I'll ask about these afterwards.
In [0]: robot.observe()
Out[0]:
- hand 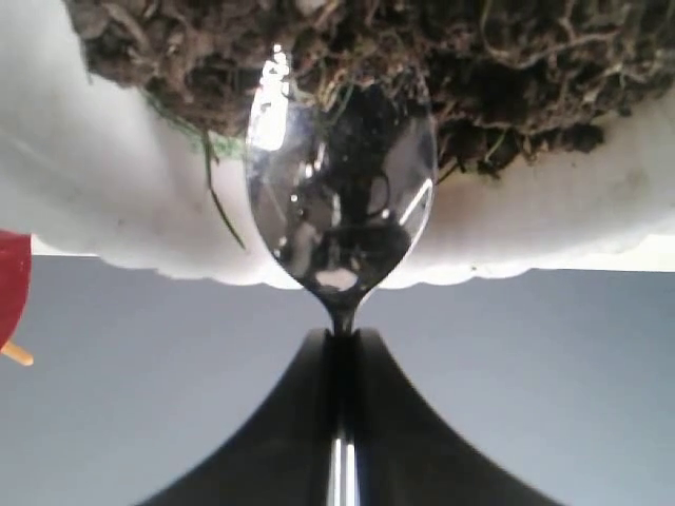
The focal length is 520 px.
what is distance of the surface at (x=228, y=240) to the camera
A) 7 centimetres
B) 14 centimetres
B) 14 centimetres
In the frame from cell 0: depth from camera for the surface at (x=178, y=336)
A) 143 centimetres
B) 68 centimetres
B) 68 centimetres
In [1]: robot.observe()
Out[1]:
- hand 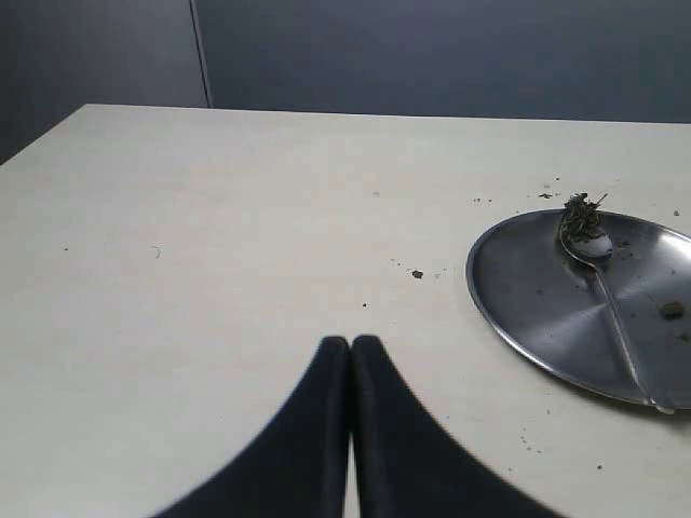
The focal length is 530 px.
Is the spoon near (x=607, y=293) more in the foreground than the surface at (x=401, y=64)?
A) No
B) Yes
B) Yes
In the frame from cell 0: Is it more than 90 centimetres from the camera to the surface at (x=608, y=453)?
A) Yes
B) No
B) No
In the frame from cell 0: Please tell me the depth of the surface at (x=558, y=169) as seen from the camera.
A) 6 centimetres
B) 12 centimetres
B) 12 centimetres
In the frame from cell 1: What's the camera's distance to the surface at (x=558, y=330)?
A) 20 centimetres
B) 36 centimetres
B) 36 centimetres
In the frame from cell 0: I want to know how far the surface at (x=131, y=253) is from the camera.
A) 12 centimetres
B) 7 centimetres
A) 12 centimetres
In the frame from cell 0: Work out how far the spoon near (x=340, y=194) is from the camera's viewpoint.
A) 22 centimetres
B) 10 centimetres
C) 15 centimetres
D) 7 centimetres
B) 10 centimetres
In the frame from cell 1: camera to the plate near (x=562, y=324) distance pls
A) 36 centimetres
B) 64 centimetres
A) 36 centimetres
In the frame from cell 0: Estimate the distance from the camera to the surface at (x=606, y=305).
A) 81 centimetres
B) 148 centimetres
A) 81 centimetres
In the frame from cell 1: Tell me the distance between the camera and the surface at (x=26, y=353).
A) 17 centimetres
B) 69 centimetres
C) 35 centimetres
C) 35 centimetres
